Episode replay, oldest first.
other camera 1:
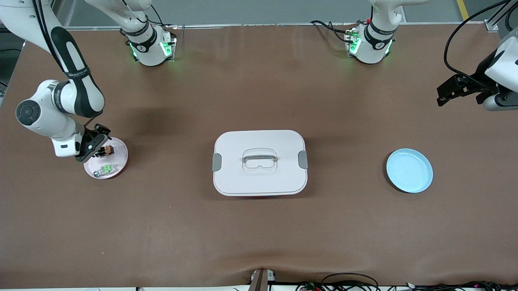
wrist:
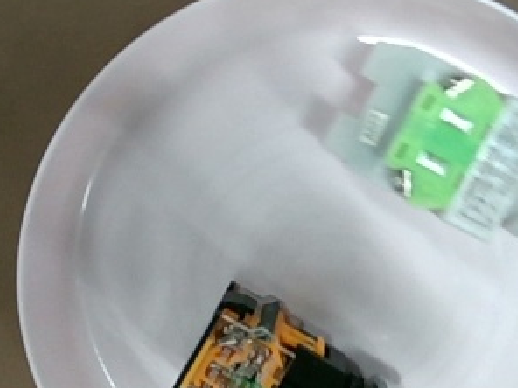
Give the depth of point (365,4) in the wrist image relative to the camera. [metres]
0.181
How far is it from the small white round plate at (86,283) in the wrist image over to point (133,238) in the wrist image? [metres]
0.020
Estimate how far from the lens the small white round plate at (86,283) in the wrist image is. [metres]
0.210
